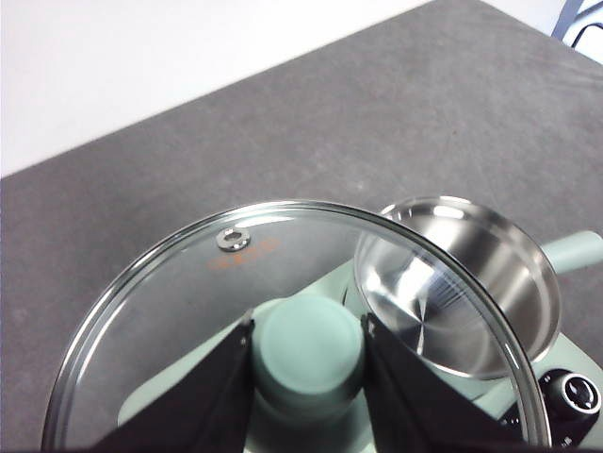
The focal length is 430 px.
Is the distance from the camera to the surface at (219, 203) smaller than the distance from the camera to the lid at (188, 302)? No.
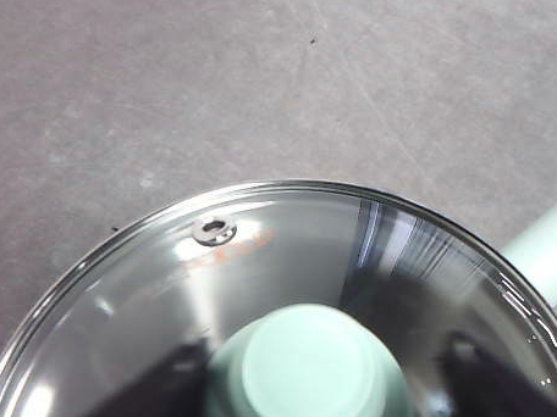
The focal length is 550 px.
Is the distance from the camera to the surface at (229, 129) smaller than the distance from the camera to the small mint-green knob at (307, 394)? No.
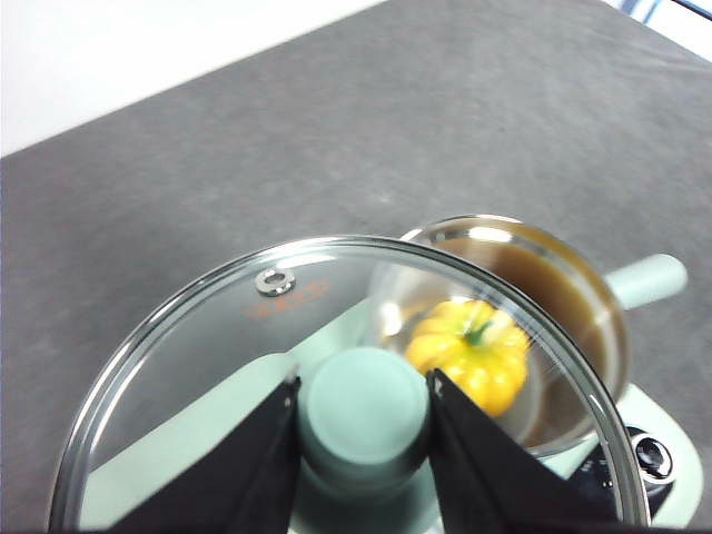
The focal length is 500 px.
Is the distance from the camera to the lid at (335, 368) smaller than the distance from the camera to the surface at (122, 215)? Yes.
